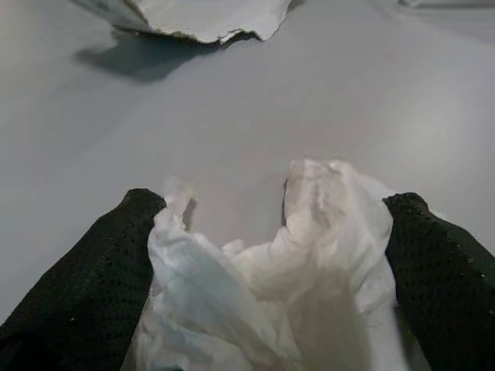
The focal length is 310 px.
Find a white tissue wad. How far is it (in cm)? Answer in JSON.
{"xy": [279, 304], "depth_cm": 7.2}
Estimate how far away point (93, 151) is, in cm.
13.8
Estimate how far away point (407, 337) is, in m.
0.074
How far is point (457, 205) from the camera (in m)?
0.098
